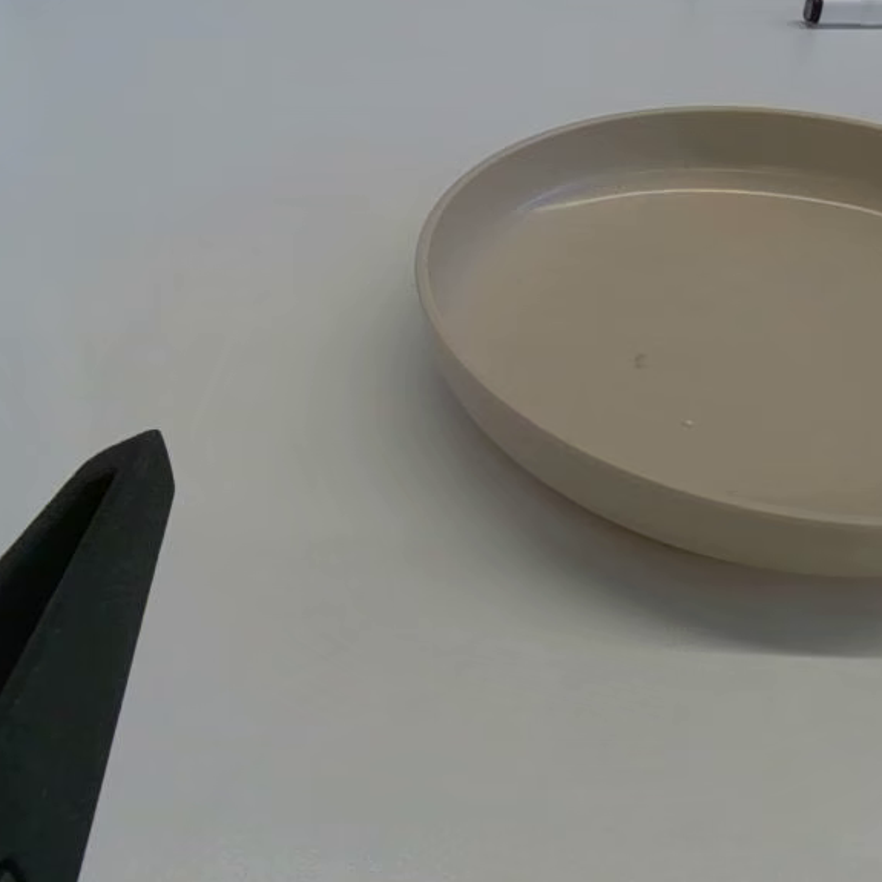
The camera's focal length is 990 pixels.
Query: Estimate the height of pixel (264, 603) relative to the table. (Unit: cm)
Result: 0.0 cm
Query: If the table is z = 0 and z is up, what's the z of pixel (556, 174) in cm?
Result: 2.1 cm
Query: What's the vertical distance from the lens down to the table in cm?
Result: 17.4 cm
